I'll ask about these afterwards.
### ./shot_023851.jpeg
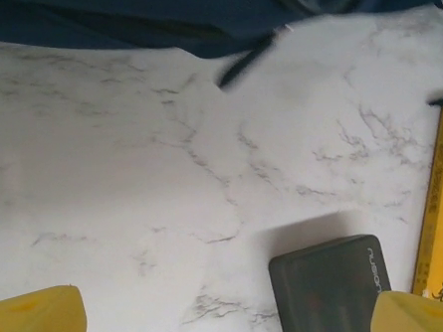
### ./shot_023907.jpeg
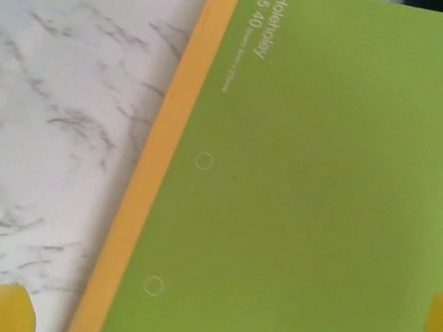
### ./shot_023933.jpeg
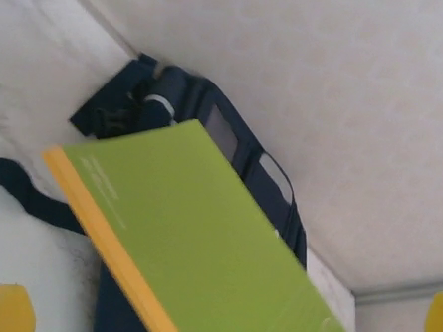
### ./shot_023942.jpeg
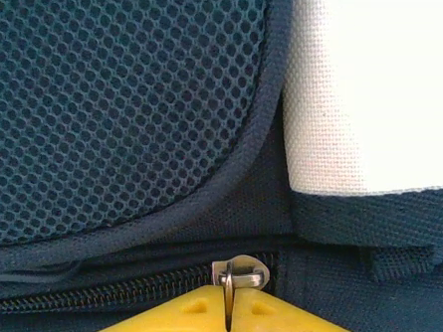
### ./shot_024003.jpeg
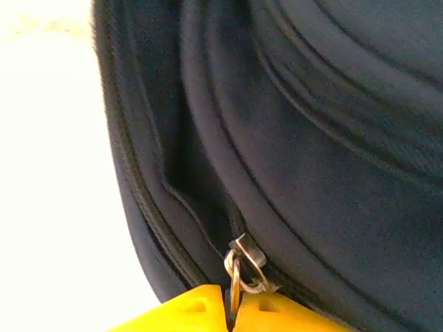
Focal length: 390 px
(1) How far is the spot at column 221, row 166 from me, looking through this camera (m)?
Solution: 0.091
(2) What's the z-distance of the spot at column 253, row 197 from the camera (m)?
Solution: 0.087
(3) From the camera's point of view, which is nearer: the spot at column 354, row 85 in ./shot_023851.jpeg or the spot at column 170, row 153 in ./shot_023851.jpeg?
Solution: spot at column 170, row 153 in ./shot_023851.jpeg
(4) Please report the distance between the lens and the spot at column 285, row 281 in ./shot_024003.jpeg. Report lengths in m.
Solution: 0.086
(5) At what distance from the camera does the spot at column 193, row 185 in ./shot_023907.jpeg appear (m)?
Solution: 0.129
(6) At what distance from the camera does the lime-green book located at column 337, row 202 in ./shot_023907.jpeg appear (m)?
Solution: 0.127
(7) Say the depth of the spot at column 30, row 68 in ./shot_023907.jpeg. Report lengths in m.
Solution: 0.129
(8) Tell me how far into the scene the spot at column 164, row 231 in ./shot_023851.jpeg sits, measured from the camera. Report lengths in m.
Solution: 0.212
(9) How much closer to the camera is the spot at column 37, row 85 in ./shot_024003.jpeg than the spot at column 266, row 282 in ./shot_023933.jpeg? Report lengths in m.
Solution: 0.051
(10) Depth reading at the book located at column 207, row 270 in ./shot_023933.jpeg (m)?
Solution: 0.209
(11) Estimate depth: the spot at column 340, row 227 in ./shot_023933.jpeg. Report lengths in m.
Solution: 0.752
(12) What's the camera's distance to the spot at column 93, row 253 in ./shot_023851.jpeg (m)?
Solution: 0.197
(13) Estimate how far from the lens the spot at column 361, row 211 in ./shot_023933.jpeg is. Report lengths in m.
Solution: 0.706
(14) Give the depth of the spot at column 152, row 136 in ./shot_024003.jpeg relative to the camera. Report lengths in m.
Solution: 0.099
